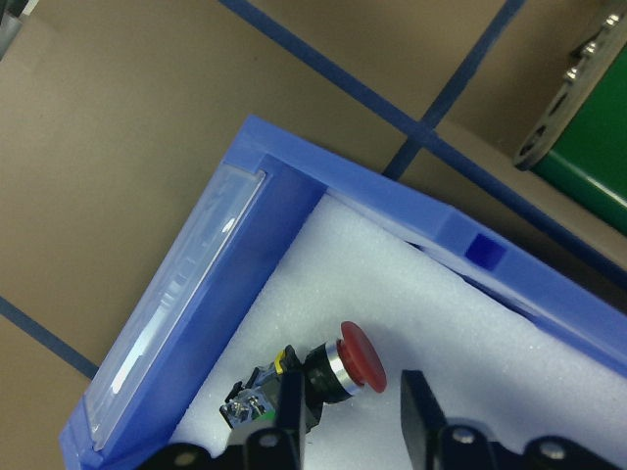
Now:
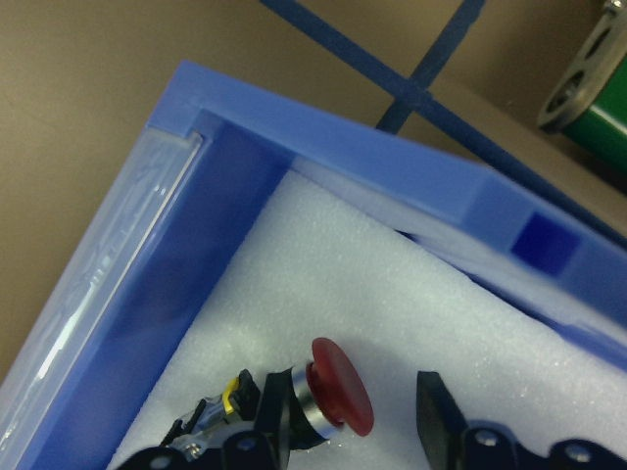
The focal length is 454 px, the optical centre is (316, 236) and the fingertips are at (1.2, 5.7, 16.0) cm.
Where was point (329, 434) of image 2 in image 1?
[354, 391]
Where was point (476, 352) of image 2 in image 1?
[468, 337]
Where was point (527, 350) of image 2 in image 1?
[508, 336]
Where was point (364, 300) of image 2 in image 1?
[381, 294]
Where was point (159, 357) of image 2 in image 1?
[223, 336]
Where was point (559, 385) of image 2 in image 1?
[534, 364]
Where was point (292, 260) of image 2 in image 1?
[326, 263]
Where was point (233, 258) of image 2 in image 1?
[281, 260]
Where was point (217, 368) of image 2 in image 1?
[267, 344]
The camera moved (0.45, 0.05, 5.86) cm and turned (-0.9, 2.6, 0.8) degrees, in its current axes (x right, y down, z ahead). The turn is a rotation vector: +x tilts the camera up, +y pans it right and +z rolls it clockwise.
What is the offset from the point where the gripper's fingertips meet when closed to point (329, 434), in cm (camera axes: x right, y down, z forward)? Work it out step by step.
Match in image 1: (354, 391)
Lens distortion: small
With the camera's turn undone = (354, 391) rotated by (0.9, -2.6, -0.8) degrees = (335, 382)
Disparity in y = 382 − 434 = -52 px
Pixels from centre = 382 − 236 = 146 px
Depth = (focal length × move down − pixels from centre × move ahead) ÷ disparity = (454 × 0.05 − 146 × 5.86) ÷ (-52) = (22.7 − 855.56) ÷ (-52) = -832.86 ÷ (-52) = 16.0 cm
Right of the camera = (x − centre x) × depth ÷ focal length = (329 − 316) × 16.0 ÷ 454 = 0.5 cm
Down from the camera = (y − centre y) × depth ÷ focal length = (434 − 236) × 16.0 ÷ 454 = 7.0 cm
Offset = (right, down, depth) − fingertips = (0.5, 7.0, 16.0) − (1.2, 5.7, 16.0) = (-0.7, 1.3, 0.0) cm
Between the fingers? maybe
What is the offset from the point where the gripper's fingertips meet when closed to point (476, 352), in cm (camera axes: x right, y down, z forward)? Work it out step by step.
Match in image 1: (468, 337)
Lens distortion: small
With the camera's turn undone = (468, 337) rotated by (0.9, -2.6, -0.8) degrees = (446, 326)
Disparity in x = 446 − 476 = -30 px
Pixels from centre = 446 − 316 = 130 px
Depth = (focal length × move right − pixels from centre × move ahead) ÷ disparity = (454 × 0.45 − 130 × 5.86) ÷ (-30) = (204.3 − 761.8) ÷ (-30) = -557.5 ÷ (-30) = 18.6 cm
Right of the camera = (x − centre x) × depth ÷ focal length = (476 − 316) × 18.6 ÷ 454 = 6.6 cm
Down from the camera = (y − centre y) × depth ÷ focal length = (352 − 236) × 18.6 ÷ 454 = 4.8 cm
Offset = (right, down, depth) − fingertips = (6.6, 4.8, 18.6) − (1.2, 5.7, 16.0) = (5.4, -0.9, 2.6) cm
Between the fingers? no
